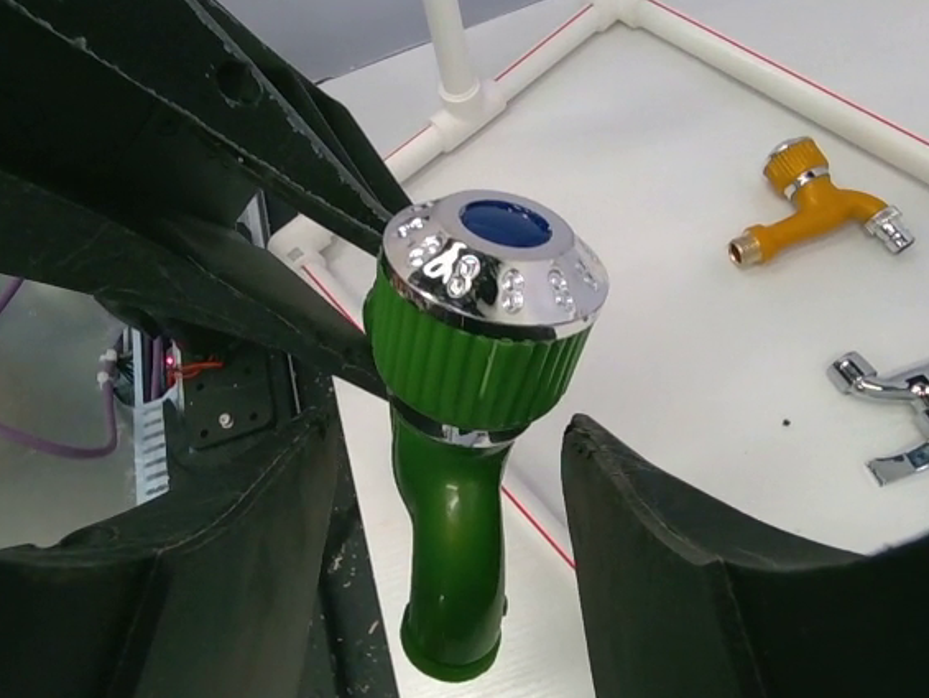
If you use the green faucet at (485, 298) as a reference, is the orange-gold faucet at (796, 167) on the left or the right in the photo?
right
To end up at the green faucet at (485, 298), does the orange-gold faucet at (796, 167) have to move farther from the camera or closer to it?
closer
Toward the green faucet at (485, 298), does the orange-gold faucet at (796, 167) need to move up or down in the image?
down
